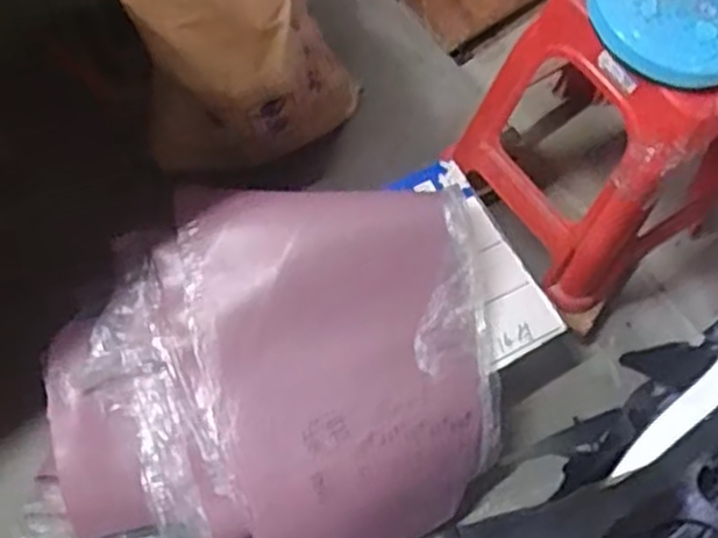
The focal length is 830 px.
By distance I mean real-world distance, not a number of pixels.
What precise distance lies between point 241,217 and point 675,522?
745mm

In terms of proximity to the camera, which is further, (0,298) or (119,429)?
(0,298)

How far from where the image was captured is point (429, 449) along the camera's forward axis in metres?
1.187

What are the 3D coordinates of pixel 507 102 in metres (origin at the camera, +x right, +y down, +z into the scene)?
(0.243, -0.271, 1.359)

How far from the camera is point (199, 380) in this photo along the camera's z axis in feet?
3.934

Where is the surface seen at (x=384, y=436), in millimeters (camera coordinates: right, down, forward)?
(37, 243, 1191)

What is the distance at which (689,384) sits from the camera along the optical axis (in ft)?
3.765

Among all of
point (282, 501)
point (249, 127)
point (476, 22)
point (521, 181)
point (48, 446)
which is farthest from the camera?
point (476, 22)

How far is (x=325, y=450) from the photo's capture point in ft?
3.838

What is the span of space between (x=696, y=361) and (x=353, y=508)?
0.540 metres

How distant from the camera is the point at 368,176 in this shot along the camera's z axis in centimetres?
163.5

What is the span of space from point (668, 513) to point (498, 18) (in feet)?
4.203

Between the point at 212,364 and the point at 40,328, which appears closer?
the point at 212,364

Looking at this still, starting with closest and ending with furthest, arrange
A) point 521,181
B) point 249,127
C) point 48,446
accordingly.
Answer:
1. point 48,446
2. point 249,127
3. point 521,181

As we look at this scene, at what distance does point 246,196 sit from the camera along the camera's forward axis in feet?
4.255

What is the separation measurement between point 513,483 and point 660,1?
75.5cm

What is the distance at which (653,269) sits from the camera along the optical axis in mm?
1574

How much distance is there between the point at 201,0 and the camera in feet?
3.821

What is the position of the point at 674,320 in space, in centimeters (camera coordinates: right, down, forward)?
(57.3, 9.3, 149.9)

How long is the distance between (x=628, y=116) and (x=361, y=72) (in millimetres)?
663

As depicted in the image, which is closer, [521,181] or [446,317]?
[446,317]

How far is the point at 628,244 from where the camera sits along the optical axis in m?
1.354

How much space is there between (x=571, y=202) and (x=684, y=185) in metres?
0.362
